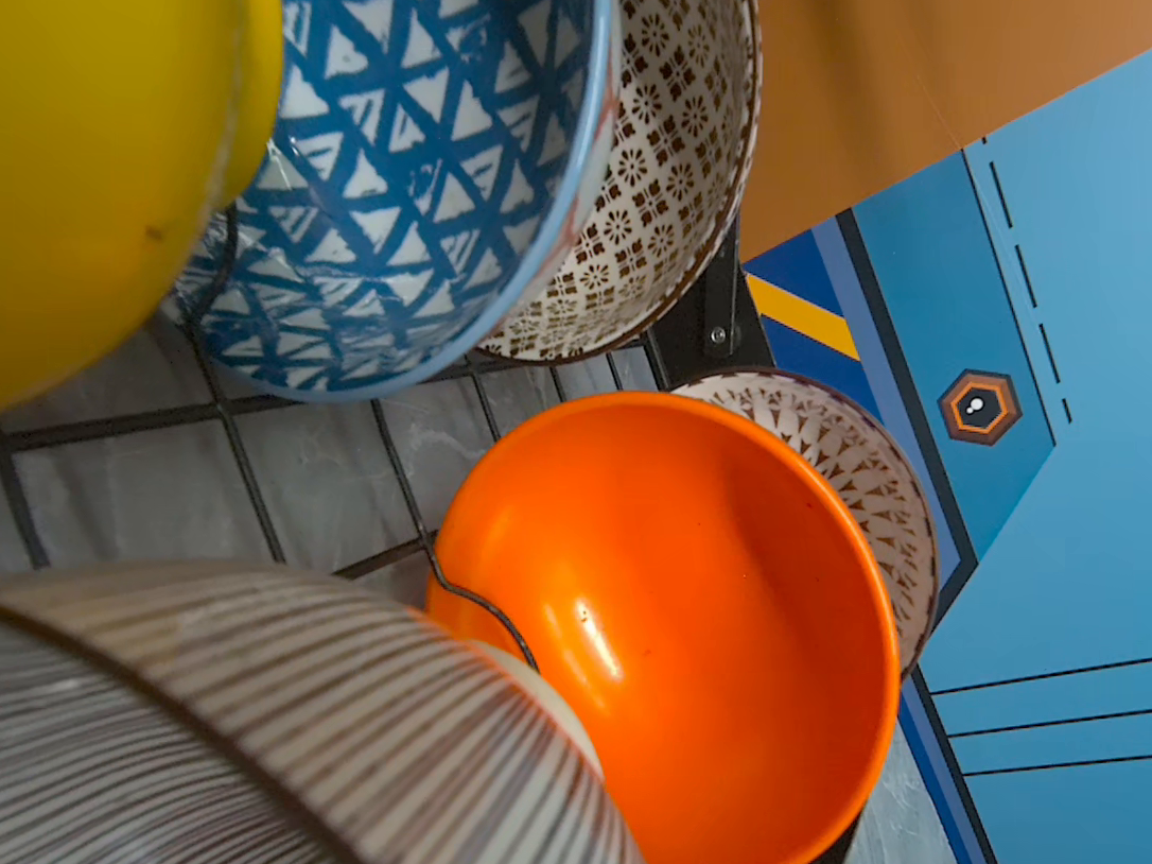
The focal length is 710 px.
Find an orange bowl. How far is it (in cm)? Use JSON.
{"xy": [666, 549], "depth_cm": 18.6}
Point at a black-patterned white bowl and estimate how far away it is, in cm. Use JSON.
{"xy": [666, 204], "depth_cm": 18.3}
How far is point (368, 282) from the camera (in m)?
0.137
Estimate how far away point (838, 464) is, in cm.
20.9
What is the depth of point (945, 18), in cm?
37.3
